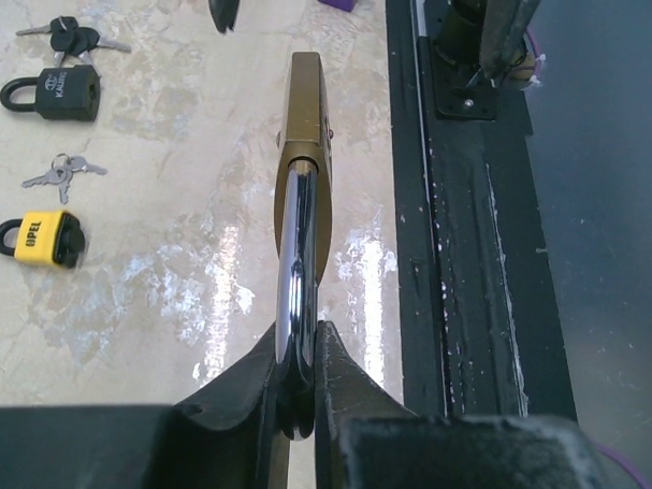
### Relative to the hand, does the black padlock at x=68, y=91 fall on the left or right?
left

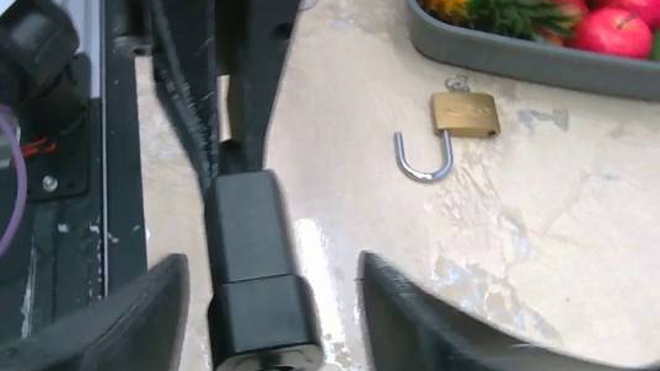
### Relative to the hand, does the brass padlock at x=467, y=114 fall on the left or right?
right

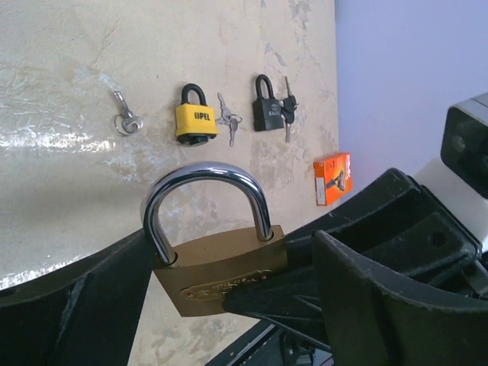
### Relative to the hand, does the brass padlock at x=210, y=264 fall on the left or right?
left

